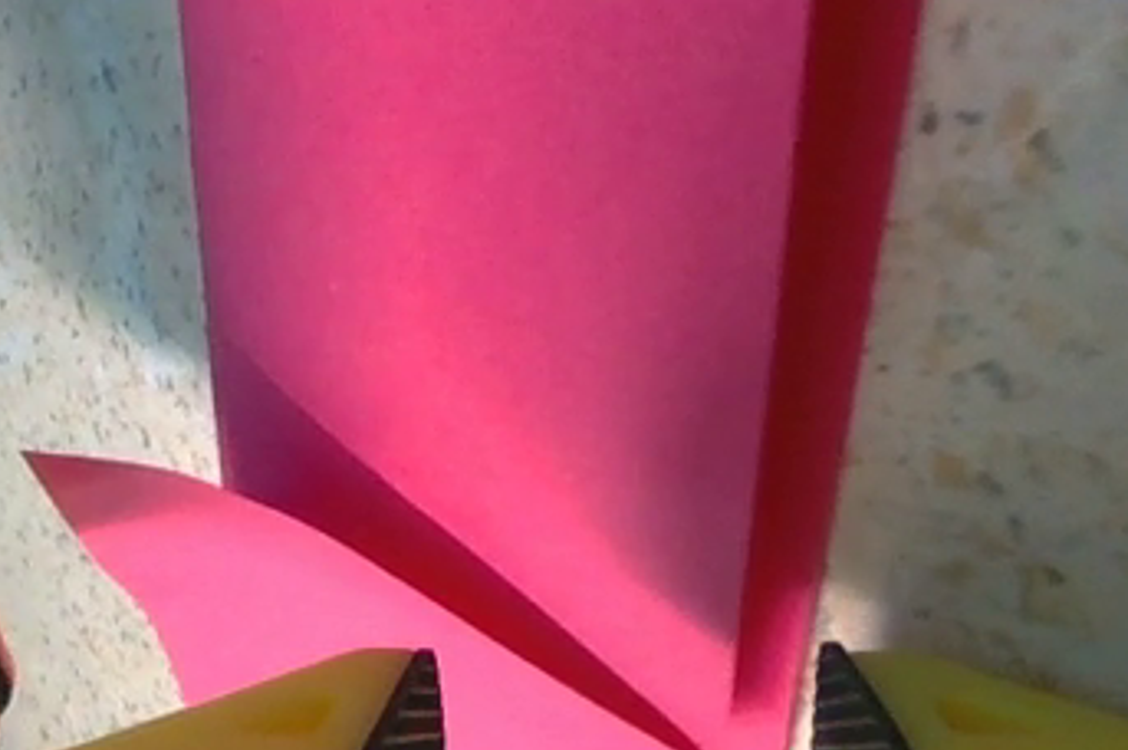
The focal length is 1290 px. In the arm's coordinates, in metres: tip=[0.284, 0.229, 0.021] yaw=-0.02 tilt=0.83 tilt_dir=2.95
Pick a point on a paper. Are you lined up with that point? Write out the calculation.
Paper: at (550, 24)
Spot straight below the gripper: (750, 634)
Offset right in the image ≈ -0.019 m
Offset up in the image ≈ 0.046 m
Image right, in the arm's axes = (cos(yaw), sin(yaw)) = (cos(-0.02), sin(-0.02)) = (1.000, -0.020)
Image up, in the arm's axes = (-sin(yaw), cos(yaw)) = (0.020, 1.000)
Move = offset right · image right + offset up · image up = -0.019 · (1.000, -0.020) + 0.046 · (0.020, 1.000) = (-0.018, 0.046) m
Goal = tip + move = (0.284, 0.229) + (-0.018, 0.046) = (0.266, 0.275) m
Distance to move = √((-0.018)² + 0.046²) = 0.049 m
Lined up (within 0.02 m)? 0.049 ≥ 0.02, so no
